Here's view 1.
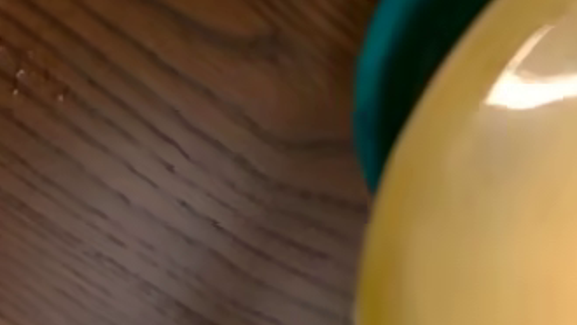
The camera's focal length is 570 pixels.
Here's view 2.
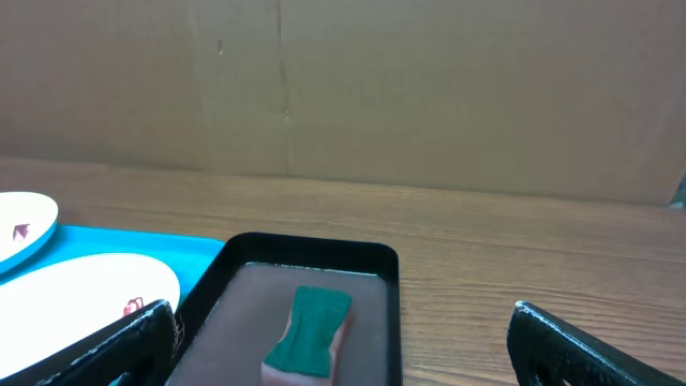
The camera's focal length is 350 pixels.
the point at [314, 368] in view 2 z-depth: 255 mm
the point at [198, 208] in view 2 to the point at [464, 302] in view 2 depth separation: 176 mm
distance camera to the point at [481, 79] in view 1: 111 mm
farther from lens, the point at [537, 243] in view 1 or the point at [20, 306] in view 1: the point at [20, 306] in view 1
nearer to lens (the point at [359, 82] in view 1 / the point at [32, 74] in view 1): the point at [359, 82] in view 1
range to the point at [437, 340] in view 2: 315 mm
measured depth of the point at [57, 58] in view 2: 620 mm
